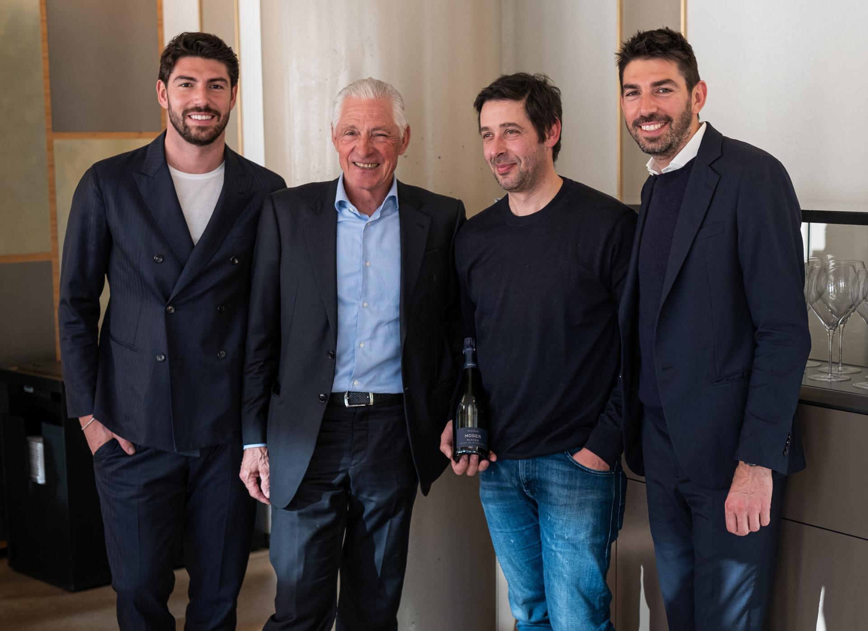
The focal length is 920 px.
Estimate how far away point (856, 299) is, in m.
2.553
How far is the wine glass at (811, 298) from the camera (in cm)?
252.5
